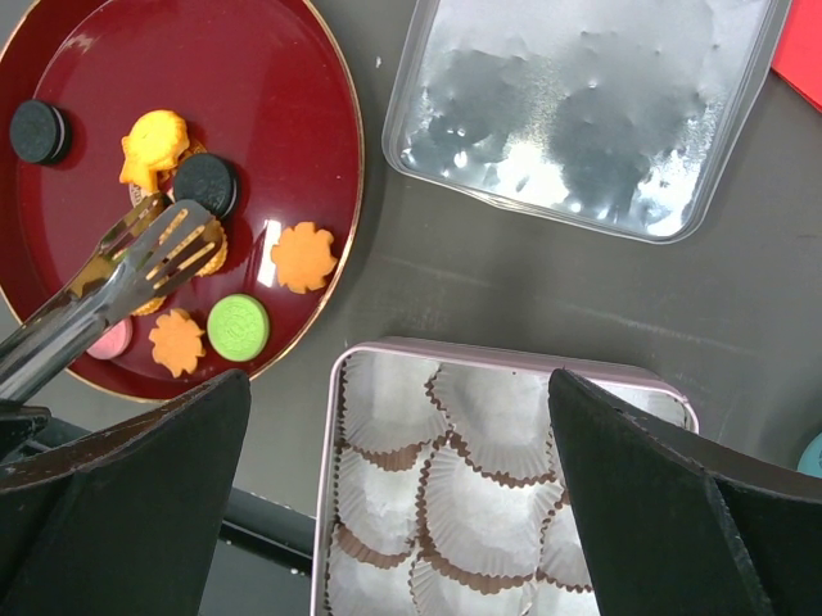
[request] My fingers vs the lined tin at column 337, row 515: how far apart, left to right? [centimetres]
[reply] 4.1 centimetres left
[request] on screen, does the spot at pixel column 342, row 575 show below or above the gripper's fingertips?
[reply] Below
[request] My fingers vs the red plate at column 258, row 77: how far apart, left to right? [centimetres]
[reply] 9.6 centimetres left
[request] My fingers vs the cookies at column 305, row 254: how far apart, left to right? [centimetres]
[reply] 6.1 centimetres left
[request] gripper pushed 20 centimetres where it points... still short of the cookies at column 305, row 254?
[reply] No
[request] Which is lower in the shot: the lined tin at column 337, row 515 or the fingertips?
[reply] The lined tin at column 337, row 515
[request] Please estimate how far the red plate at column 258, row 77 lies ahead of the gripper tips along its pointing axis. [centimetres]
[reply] 25.0 centimetres
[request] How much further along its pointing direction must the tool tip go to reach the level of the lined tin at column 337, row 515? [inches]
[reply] 0.8 inches
